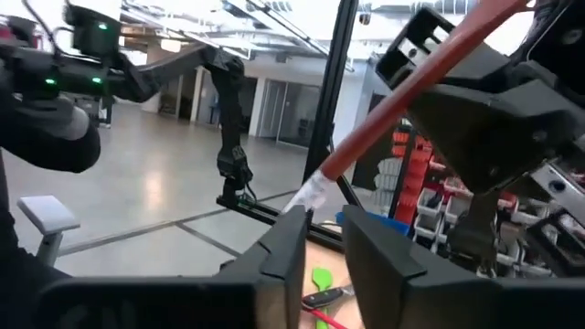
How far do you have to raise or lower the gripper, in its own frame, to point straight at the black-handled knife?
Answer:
295 millimeters down
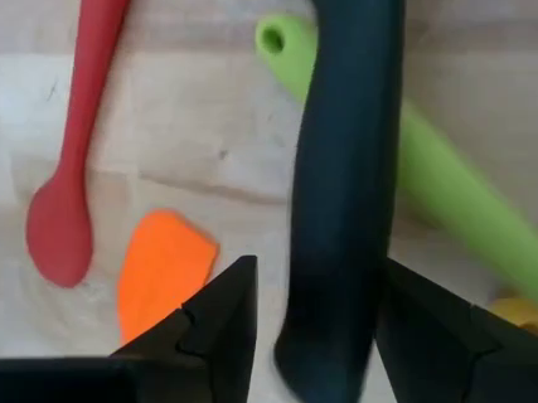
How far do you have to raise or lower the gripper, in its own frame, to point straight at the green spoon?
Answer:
29 millimeters up
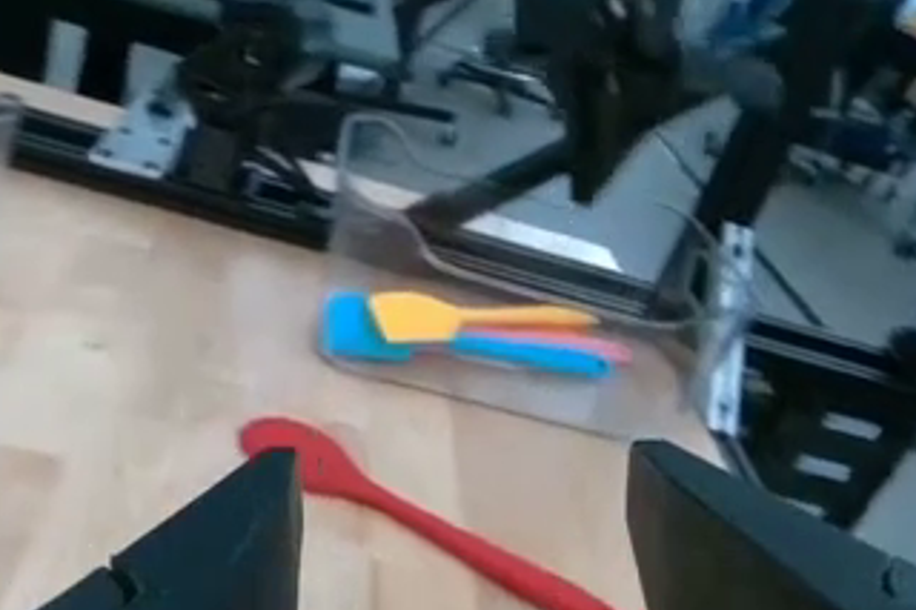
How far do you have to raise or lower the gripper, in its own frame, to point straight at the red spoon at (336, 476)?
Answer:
169 millimeters down
